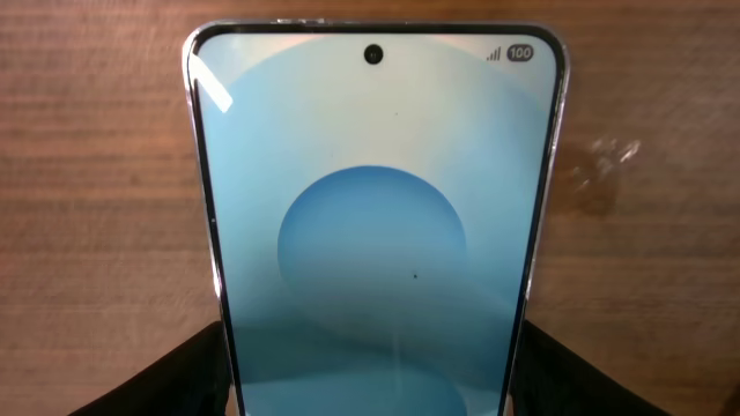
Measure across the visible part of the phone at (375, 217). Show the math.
Real span: about 7.2 cm
Edge pixels: (207, 217), (540, 217)
Span in pixels = 540 - 207 = 333 px
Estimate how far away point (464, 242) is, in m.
0.081
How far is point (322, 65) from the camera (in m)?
0.071
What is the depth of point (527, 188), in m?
0.078
